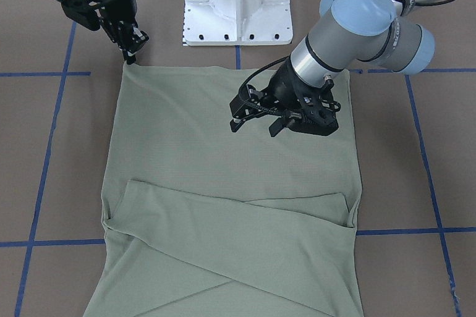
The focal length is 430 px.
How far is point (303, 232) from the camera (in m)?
0.822
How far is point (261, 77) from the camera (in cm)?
98.5
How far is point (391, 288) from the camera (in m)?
0.808
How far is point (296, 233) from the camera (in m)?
0.829
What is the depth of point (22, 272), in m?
0.786
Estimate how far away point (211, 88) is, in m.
0.972
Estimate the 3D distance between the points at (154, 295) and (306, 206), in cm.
33.3
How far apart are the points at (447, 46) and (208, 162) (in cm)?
66.6
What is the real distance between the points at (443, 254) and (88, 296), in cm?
67.8
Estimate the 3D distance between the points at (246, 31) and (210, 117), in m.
0.245
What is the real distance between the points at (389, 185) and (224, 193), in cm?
34.5
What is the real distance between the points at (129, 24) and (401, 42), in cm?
54.6
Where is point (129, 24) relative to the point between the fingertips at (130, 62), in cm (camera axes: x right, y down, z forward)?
3.4, -4.5, -11.1
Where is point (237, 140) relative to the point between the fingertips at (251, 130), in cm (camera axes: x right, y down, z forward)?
-3.6, 0.8, 12.7
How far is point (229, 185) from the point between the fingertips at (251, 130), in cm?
14.4
